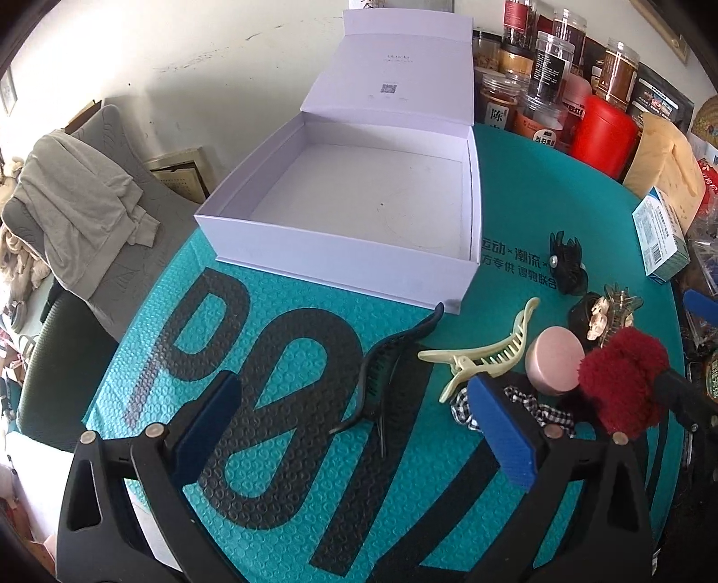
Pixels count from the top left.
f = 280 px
What's the spatial distance between the open lavender box at [341, 251] and the spot at [373, 184] in meters? A rough figure will do. Just the number. (Use skip if it's out of view.)
0.14
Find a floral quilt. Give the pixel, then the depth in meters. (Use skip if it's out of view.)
skip
Next, the distance between the spot at [197, 431] and the spot at [234, 323]. [meters] A rough figure will do. Just the number.
0.15
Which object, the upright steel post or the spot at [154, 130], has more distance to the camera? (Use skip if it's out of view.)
skip
Where in the image can you see the checked scrunchie? (Use skip if it's out of view.)
[539, 408]
